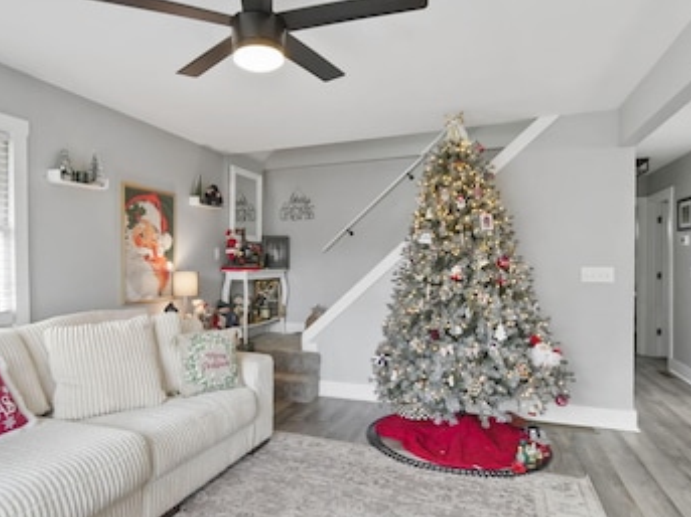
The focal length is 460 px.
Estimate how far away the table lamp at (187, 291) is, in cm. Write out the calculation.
Endpoints: (185, 269), (185, 313)
Real span: about 37.5 cm
Apparent span = 313 - 269 = 44 px
Distance from the camera = focal length * real span / apparent span = 460 * 37.5 / 44 = 392.0 cm
